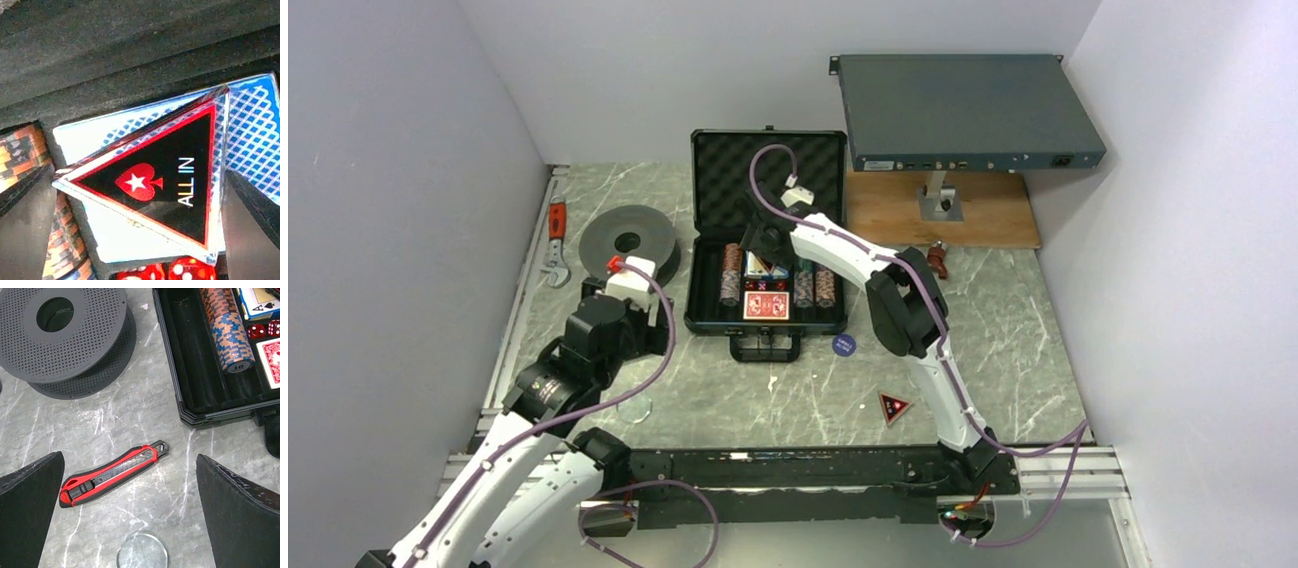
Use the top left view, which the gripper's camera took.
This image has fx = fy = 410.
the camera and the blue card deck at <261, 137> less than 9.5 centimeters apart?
No
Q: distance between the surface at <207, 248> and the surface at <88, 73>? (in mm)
79 millimeters
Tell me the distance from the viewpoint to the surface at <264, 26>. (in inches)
4.5 inches
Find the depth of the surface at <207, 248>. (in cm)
15.5 centimeters
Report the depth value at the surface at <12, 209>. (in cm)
10.4 centimeters
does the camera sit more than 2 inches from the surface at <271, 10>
Yes
